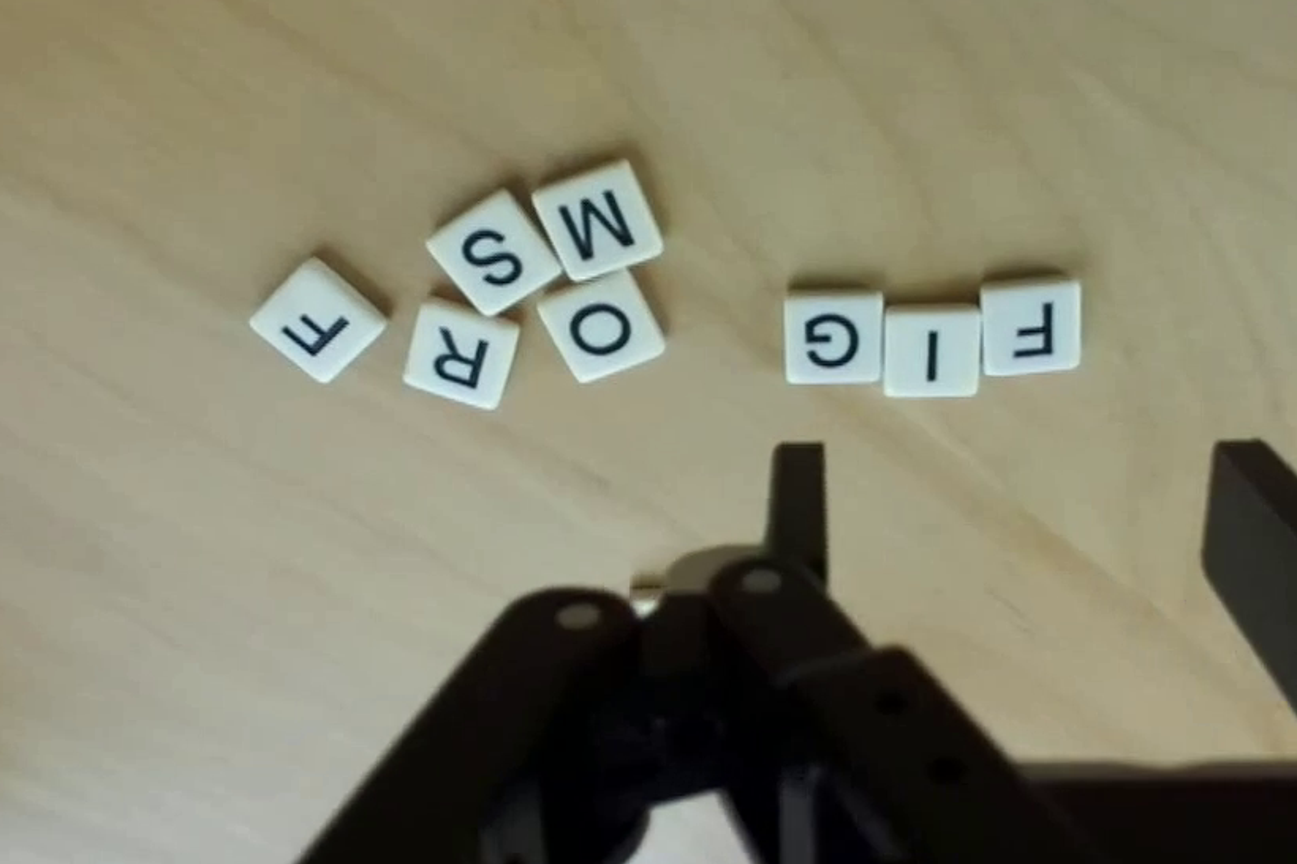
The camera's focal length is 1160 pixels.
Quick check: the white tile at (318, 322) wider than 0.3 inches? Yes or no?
yes
